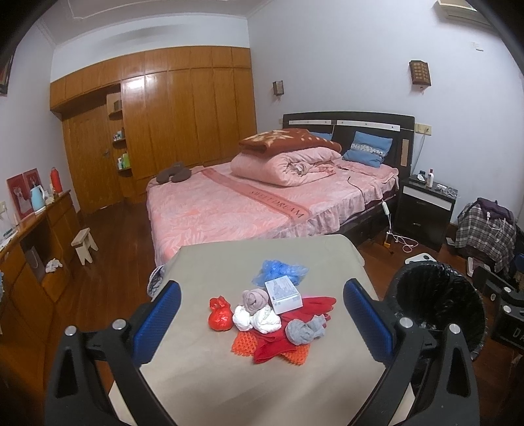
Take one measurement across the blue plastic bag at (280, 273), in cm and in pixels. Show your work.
Actual size ≈ 12.0 cm
Endpoints: (259, 274), (307, 272)
Apparent size = √((307 − 259)² + (274 − 272)²) = 48 px
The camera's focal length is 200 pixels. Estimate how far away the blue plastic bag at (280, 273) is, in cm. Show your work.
Distance = focal length × actual size ÷ apparent size = 200 × 12.0 ÷ 48 = 50.0 cm
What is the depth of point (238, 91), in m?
2.991
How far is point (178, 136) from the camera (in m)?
2.797
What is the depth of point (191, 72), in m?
2.422
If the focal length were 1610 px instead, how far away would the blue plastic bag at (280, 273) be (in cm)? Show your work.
Distance = focal length × actual size ÷ apparent size = 1610 × 12.0 ÷ 48 = 402.5 cm
